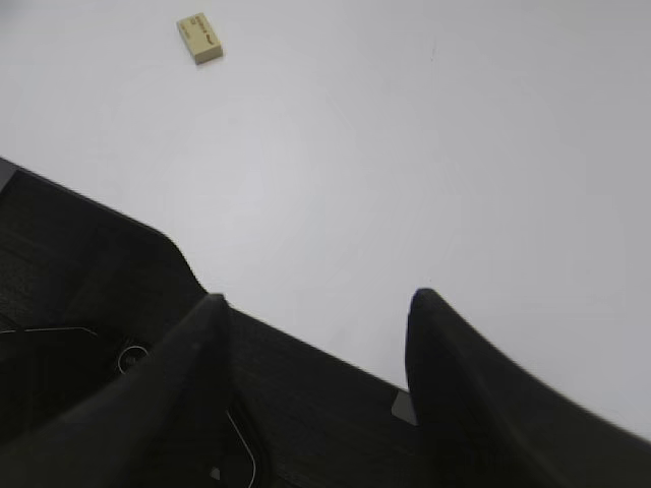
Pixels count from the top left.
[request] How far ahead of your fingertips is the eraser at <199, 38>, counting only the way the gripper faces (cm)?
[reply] About 27.9 centimeters.
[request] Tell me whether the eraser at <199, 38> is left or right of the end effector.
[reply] Left.
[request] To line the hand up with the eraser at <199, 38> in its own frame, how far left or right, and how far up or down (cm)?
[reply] 8.1 centimeters to the left; 4.7 centimeters up.
